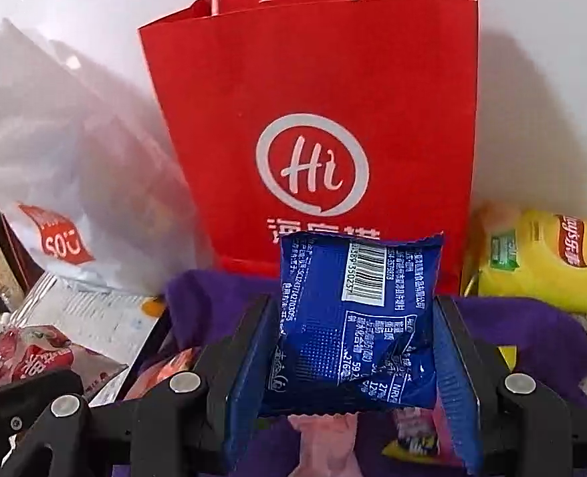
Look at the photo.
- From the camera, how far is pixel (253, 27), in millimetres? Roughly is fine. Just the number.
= 227
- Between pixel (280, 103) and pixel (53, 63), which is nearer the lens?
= pixel (280, 103)
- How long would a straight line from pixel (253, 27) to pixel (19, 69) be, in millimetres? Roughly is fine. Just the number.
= 221
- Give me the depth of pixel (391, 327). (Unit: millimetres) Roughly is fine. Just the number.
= 104
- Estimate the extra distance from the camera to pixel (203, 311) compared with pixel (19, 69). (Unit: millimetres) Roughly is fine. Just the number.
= 114
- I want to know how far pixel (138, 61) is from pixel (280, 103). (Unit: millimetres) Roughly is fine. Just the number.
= 248
